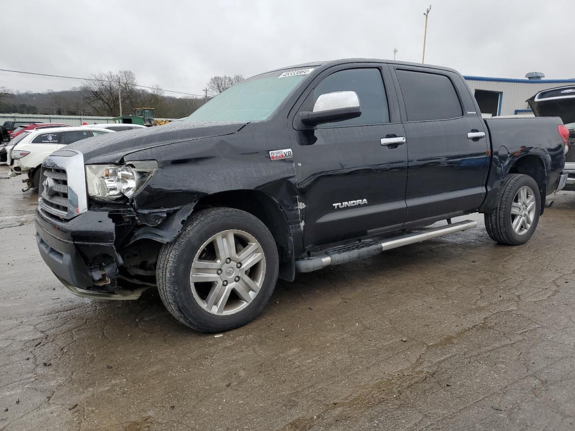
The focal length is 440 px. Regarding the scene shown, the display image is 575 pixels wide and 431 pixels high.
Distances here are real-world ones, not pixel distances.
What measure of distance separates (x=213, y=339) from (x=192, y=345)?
0.15m

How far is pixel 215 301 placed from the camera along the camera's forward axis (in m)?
3.00

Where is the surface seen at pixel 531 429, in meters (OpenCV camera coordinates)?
(1.14, 1.00, 2.05)

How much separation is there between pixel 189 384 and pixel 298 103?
2.13 meters

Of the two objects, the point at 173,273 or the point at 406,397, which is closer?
the point at 406,397

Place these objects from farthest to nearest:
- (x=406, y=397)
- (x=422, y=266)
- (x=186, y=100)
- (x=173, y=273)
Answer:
(x=186, y=100) → (x=422, y=266) → (x=173, y=273) → (x=406, y=397)

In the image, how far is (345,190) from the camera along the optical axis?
350cm

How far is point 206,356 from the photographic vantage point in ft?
9.14

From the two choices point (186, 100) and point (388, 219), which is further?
point (186, 100)

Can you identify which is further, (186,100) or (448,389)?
(186,100)

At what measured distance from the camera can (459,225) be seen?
450 centimetres

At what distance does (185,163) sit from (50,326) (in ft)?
5.52

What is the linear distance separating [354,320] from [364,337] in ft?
0.96

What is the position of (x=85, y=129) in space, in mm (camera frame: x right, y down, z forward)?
(-5869, -2513, 12750)

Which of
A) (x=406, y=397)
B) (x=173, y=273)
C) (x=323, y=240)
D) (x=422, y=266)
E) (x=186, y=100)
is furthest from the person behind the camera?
(x=186, y=100)

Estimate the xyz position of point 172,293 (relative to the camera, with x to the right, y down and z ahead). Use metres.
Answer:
(-0.73, 0.50, 2.79)

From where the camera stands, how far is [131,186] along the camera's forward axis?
270 cm

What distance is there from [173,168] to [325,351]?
1.52 m

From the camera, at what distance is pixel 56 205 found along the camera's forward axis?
9.91 feet

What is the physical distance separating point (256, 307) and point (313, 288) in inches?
37.5

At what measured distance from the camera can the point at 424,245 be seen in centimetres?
545

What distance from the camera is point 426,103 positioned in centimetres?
421

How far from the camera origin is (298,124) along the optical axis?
3.31m
